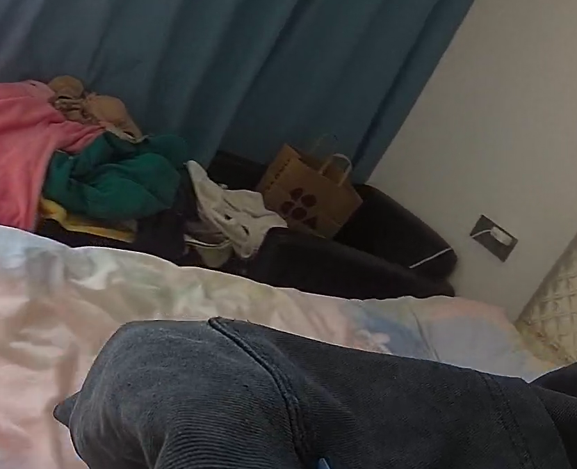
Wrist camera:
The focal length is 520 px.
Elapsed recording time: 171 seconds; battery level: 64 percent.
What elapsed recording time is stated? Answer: The stated elapsed recording time is 171 seconds.
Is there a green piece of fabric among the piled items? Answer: Yes, there is.
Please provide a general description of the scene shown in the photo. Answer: The photo shows a tilted view of a room with a pale, multicoloured bed covering and a dark grey ribbed fabric item in the foreground. Beyond the bed, a pile of clothes and a brown bag rest on dark furniture. A blue curtain and a plain light-coloured wall form the background.
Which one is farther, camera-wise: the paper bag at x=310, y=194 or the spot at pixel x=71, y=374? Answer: Of the paper bag at x=310, y=194 and the spot at pixel x=71, y=374, the one farther from the camera is the paper bag at x=310, y=194.
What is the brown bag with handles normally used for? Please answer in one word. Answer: Carrying
